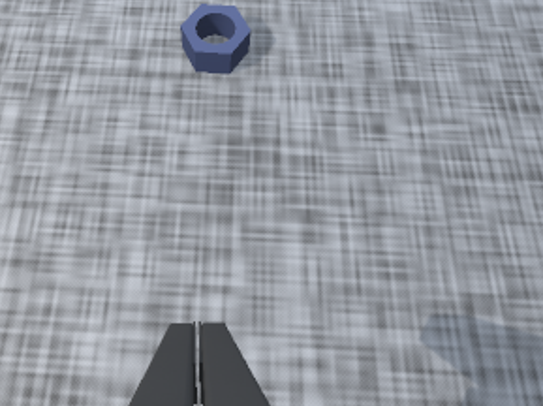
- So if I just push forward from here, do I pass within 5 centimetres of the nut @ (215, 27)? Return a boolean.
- false
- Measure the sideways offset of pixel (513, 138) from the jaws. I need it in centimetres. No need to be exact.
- right 19 centimetres
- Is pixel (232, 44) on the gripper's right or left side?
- right
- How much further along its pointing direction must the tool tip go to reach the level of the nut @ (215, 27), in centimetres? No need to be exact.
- 21 centimetres
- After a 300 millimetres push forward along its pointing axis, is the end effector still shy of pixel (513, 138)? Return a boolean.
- false
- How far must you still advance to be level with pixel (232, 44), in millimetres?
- 183 millimetres
